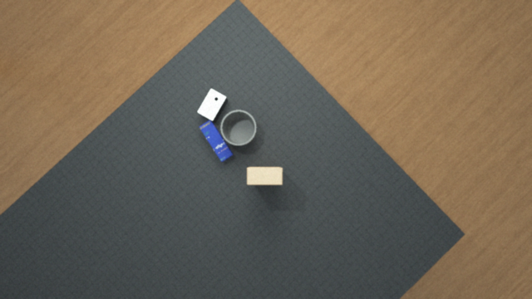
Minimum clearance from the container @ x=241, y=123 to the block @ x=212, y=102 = 3.4 cm
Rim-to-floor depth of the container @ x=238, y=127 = 8.3 cm
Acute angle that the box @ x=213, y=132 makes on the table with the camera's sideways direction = 57°
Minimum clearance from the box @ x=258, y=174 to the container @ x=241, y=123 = 7.0 cm
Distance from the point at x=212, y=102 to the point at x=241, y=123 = 11.7 cm
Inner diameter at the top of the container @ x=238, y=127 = 9.9 cm
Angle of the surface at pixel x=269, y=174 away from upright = 90°
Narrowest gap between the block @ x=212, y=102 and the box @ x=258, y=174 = 18.7 cm
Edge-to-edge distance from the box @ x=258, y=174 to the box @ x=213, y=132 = 6.9 cm
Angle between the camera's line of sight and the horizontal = 87°
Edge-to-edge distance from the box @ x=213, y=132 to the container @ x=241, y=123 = 1.2 cm
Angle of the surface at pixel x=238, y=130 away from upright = 90°
